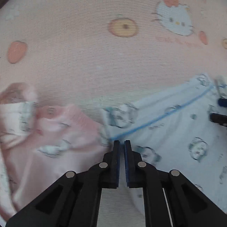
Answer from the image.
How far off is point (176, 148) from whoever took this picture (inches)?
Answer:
approx. 5.1 in
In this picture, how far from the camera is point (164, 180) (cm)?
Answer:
approx. 6.0 cm
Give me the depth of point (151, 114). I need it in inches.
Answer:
approx. 5.5 in
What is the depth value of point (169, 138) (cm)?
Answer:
approx. 13.3 cm
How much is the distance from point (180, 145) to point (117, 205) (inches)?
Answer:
approx. 4.8 in
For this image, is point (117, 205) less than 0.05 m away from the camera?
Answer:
no
